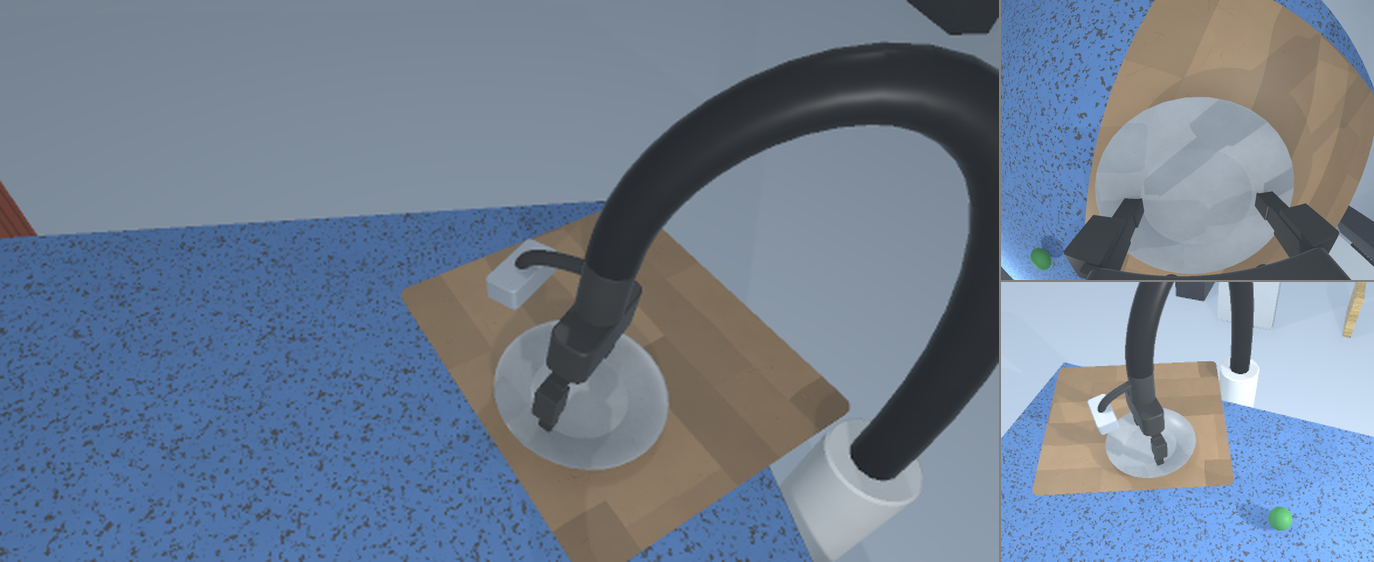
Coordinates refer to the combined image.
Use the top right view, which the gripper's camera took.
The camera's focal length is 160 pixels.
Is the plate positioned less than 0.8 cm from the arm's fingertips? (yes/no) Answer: no
